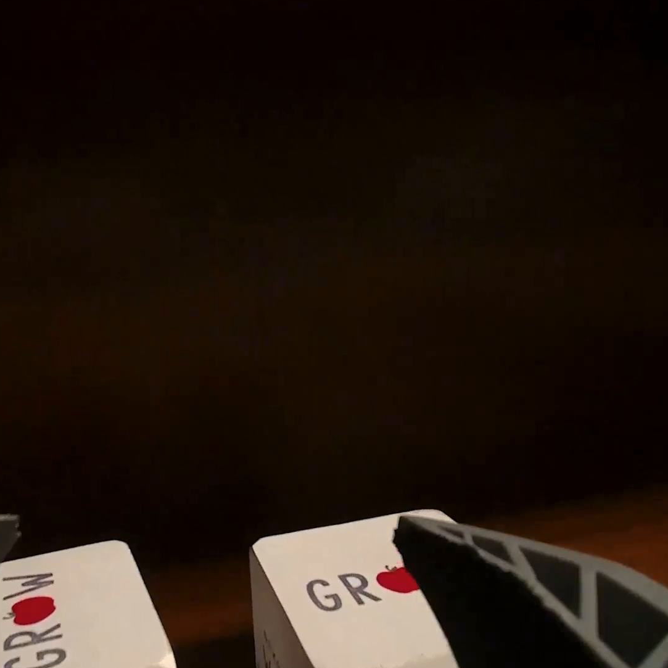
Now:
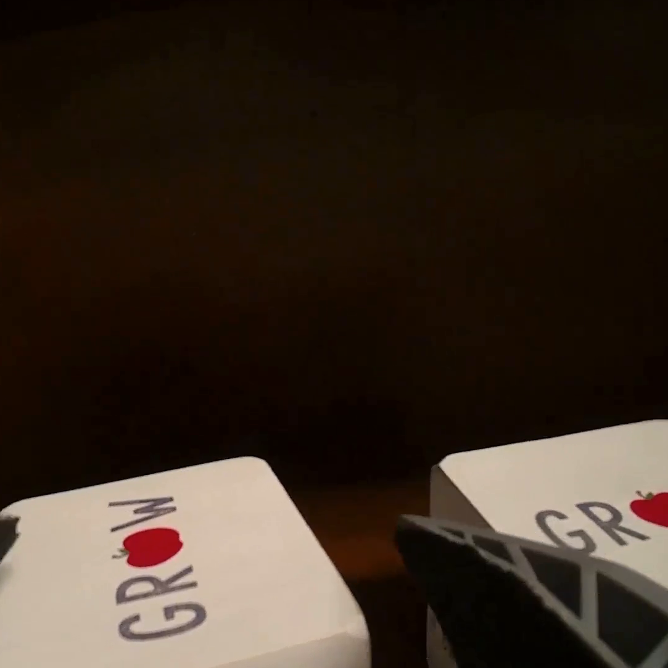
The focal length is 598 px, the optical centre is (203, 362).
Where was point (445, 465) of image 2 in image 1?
[256, 547]
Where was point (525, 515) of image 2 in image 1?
[302, 583]
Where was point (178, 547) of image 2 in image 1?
[52, 610]
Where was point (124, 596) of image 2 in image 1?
[9, 645]
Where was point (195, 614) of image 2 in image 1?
[59, 656]
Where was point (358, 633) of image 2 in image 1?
[170, 667]
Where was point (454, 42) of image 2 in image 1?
[303, 196]
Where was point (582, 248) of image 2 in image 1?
[411, 360]
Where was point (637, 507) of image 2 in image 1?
[381, 577]
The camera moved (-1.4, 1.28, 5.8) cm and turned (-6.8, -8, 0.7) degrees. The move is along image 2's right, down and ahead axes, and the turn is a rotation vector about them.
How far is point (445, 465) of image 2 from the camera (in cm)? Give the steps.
In image 1: (256, 547)
Lens distortion: small
Without the rotation = (256, 547) rotated by (6.8, 8, -0.7) degrees = (341, 474)
Disparity in x = 341 − 445 = -104 px
Pixels from centre = 341 − 203 = 138 px
Depth = (focal length × move right − pixels from centre × move ahead) ÷ disparity = (598 × (-1.4) − 138 × 5.8) ÷ (-104) = (-837.2 − 800.4) ÷ (-104) = -1637.6 ÷ (-104) = 15.7 cm
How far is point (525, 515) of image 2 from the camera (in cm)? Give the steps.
In image 1: (302, 583)
Lens distortion: too large to triangulate
Depth ≈ 12.6 cm
